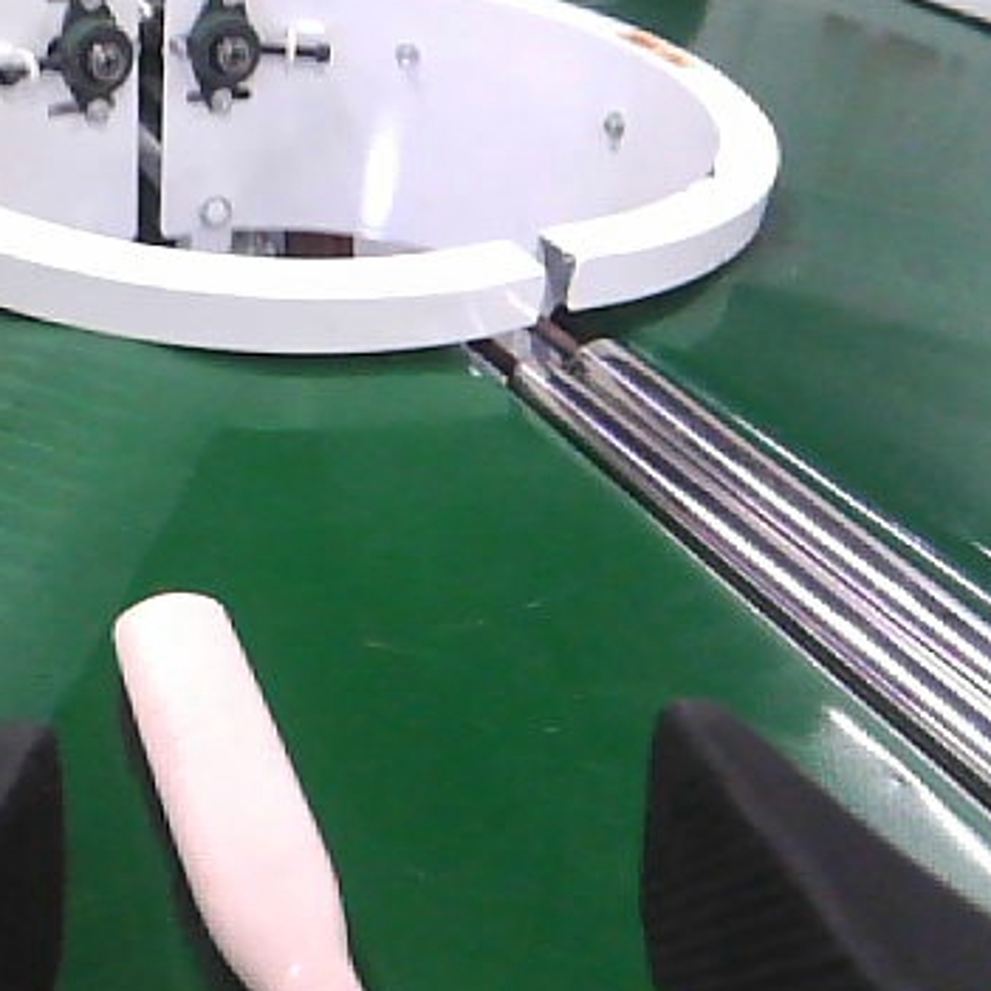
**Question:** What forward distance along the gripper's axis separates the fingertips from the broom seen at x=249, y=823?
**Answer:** Estimated 223 mm.

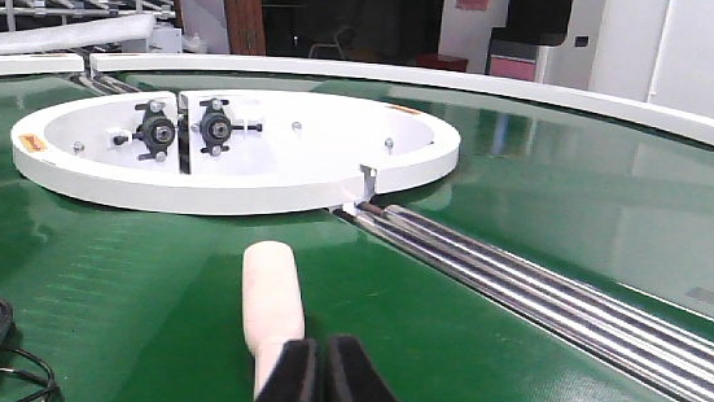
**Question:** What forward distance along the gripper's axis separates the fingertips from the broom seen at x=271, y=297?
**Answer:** Estimated 267 mm.

